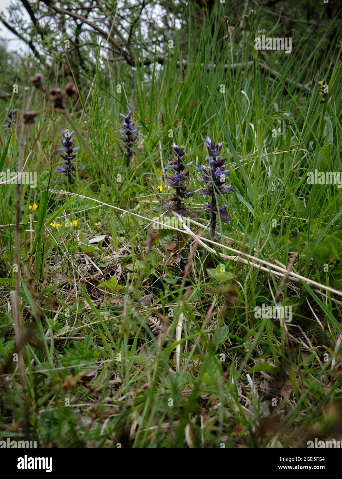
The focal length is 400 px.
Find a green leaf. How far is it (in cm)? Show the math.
Pixel: (221, 274)
Endpoints: (206, 270), (234, 277)
Apparent span = sqrt((234 - 206)^2 + (277 - 270)^2) = 29 px
Physical span: about 3.4 cm
Distance from the camera = focal length * physical span / apparent span = 400 * 3.4 / 29 = 46.9 cm
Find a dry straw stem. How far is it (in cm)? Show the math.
Pixel: (18, 272)
Endpoints: (25, 90), (27, 433)
Apparent span = sqrt((27 - 25)^2 + (433 - 90)^2) = 343 px
Physical span: about 31.8 cm
Distance from the camera = focal length * physical span / apparent span = 400 * 31.8 / 343 = 37.1 cm
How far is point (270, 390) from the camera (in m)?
0.44
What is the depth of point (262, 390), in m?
0.44
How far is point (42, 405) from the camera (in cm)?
40.6
